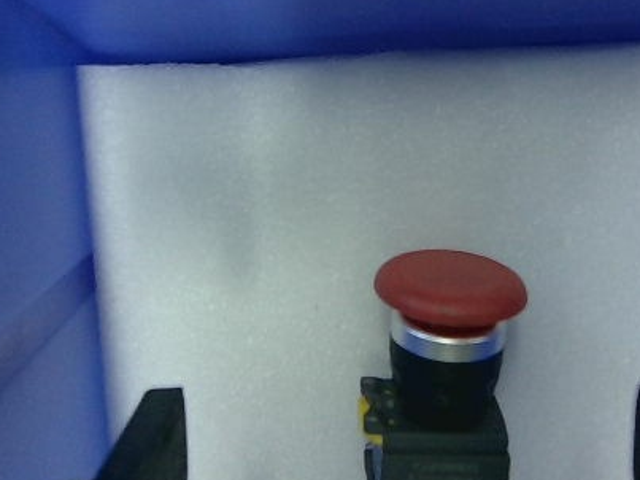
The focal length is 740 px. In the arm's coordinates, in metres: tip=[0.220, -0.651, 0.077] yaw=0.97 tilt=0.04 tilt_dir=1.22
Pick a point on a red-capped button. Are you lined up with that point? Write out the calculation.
Red-capped button: pixel (450, 366)
Going straight down, the gripper lands at: (407, 362)
Error right in the picture ≈ 0.010 m
Error up in the picture ≈ 0.000 m
Picture right, in the arm's axes = (cos(yaw), sin(yaw)) = (cos(0.97), sin(0.97)) = (0.565, 0.825)
Picture up, in the arm's axes = (-sin(yaw), cos(yaw)) = (-0.825, 0.565)
Move = error right × picture right + error up × picture up = 0.010 × (0.565, 0.825) + 0.000 × (-0.825, 0.565) = (0.006, 0.008) m
Goal = tip + move = (0.220, -0.651) + (0.006, 0.008) = (0.226, -0.643) m
Distance to move = √(0.006² + 0.008²) = 0.010 m
Lined up (within 0.02 m)? 0.010 < 0.02, so yes
